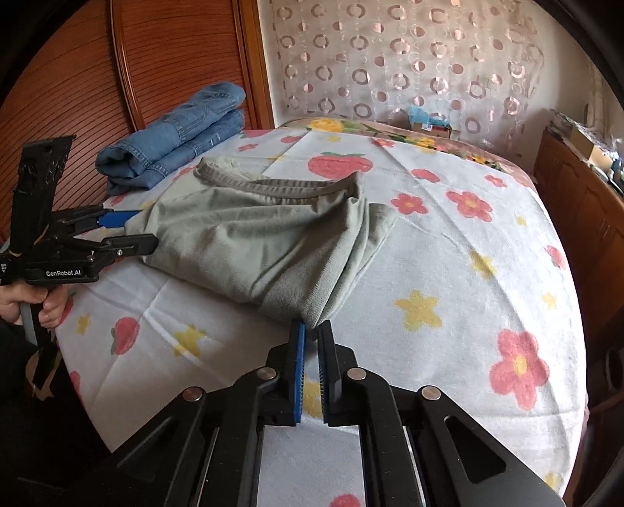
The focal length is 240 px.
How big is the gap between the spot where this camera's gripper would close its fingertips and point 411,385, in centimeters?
7.0

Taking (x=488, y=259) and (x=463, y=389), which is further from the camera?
(x=488, y=259)

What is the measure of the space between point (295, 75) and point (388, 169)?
83.68 inches

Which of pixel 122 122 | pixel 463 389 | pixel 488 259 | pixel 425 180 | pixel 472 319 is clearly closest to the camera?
pixel 463 389

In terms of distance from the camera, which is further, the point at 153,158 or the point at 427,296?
the point at 153,158

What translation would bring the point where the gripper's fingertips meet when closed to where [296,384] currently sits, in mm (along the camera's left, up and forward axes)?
(5, -3, -49)

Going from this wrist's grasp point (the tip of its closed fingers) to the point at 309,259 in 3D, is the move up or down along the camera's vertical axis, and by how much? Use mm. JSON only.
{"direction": "up", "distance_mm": 44}

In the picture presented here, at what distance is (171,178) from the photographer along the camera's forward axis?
12.67 inches

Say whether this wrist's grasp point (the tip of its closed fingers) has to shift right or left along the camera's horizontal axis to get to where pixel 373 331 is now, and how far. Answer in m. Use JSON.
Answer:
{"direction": "right", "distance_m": 0.044}

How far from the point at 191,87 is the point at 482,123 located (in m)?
1.984

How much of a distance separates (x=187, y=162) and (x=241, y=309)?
12.18 inches

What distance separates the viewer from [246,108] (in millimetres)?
1098

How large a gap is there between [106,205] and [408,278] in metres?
0.468

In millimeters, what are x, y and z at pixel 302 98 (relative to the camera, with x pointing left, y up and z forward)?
(50, 1574, 1851)

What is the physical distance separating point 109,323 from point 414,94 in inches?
85.77

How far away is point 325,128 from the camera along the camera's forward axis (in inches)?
45.24

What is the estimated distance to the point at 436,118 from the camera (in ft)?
4.890

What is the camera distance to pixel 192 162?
0.345m

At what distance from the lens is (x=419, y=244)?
0.212 meters

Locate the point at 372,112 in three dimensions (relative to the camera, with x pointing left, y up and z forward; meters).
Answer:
(-0.538, 1.329, 1.708)

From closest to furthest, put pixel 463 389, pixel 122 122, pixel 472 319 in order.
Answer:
pixel 463 389 → pixel 472 319 → pixel 122 122

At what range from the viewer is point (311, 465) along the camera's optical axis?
0.106 meters

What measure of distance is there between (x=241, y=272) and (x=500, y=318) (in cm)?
20.8

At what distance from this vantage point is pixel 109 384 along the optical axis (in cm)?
13.0

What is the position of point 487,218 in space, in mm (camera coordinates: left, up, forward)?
(-215, 64, 236)

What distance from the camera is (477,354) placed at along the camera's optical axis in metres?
0.140

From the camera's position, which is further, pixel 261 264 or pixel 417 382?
pixel 261 264
